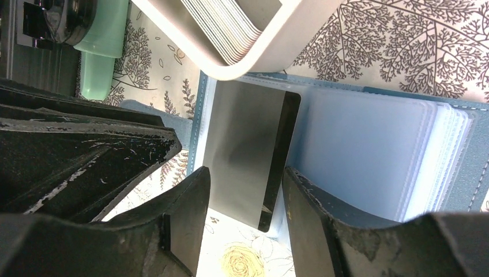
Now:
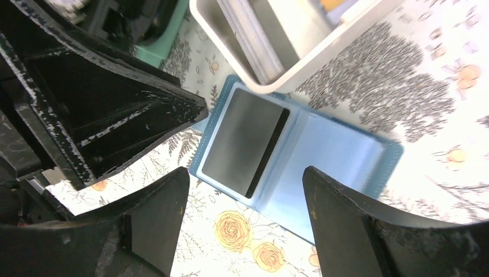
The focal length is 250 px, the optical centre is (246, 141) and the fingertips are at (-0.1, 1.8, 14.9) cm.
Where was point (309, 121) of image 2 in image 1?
[328, 103]
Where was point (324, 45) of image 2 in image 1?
out of view
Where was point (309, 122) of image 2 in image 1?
[329, 104]
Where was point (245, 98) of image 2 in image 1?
[230, 90]
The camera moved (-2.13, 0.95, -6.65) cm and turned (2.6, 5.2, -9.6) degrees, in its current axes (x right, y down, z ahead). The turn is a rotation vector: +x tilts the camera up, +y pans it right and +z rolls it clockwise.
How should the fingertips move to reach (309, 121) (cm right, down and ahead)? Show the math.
Match in image 1: (328, 103)
Lens distortion: small
With the camera's turn undone = (328, 103) rotated by (-2.6, -5.2, 9.6) degrees = (307, 127)
Parallax in y = 127 - 121 = 6 px, too small to triangulate
Depth by eye: about 20.3 cm
Right of the camera = (x - centre x) * depth / focal length = (309 - 246) * 20.3 / 250 = 5.1 cm
Down from the camera = (y - centre y) * depth / focal length = (121 - 141) * 20.3 / 250 = -1.6 cm
Offset = (right, down, depth) - fingertips = (5.1, -1.6, 20.3) - (-0.1, 1.8, 14.9) = (5.2, -3.4, 5.4) cm
Is that point where the fingertips would close? no
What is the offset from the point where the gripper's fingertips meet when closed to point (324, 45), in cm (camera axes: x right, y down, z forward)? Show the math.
Match in image 1: out of view, so can't triangulate
Depth by eye: about 15.2 cm
Right of the camera = (x - centre x) * depth / focal length = (324 - 246) * 15.2 / 250 = 4.7 cm
Down from the camera = (y - centre y) * depth / focal length = (45 - 141) * 15.2 / 250 = -5.8 cm
Offset = (right, down, depth) - fingertips = (4.7, -5.8, 15.2) - (-0.1, 1.8, 14.9) = (4.8, -7.6, 0.3) cm
Is that point where the fingertips would close? no
